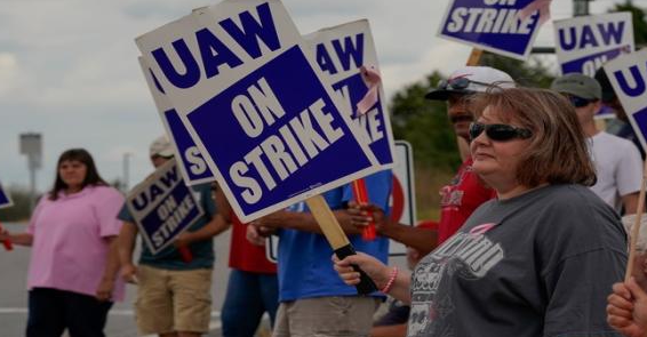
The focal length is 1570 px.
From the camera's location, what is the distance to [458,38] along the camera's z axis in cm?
863

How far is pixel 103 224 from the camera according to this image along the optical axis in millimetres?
9990

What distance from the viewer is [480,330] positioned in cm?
402

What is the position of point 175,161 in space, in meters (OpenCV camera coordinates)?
(-0.93, -0.04, 9.86)

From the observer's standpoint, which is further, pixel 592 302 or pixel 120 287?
pixel 120 287

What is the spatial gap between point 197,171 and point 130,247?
3.37 meters

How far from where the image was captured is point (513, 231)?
4054 millimetres

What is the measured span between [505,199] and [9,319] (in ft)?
37.9

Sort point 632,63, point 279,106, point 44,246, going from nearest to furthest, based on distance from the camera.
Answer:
point 279,106, point 632,63, point 44,246

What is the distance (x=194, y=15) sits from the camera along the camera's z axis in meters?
4.84

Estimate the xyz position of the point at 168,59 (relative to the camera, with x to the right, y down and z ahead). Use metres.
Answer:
(-0.47, -0.33, 4.81)

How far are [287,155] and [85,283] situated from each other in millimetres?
5266

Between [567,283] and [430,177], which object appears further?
[430,177]

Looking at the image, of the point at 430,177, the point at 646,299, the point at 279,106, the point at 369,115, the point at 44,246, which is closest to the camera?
the point at 646,299

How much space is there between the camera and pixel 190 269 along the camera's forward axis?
981 cm

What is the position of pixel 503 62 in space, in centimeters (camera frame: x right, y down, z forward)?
(245, -145, 2136)

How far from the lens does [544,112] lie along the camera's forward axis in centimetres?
415

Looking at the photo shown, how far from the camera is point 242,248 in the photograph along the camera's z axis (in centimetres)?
886

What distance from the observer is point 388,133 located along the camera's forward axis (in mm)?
6031

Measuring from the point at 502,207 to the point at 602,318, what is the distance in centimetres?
44

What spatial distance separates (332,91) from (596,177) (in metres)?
0.93

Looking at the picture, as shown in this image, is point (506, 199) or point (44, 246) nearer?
point (506, 199)

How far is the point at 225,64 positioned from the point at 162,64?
196 millimetres
